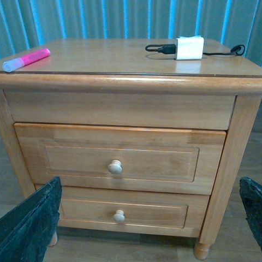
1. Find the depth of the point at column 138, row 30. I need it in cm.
about 126.6cm
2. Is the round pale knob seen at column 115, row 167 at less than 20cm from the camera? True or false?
false
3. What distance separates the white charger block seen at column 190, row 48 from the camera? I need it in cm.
about 37.9cm
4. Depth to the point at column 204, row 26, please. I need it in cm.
about 122.4cm
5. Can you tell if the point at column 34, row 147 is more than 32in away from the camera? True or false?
false
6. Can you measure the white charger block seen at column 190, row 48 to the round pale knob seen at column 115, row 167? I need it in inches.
about 9.7in
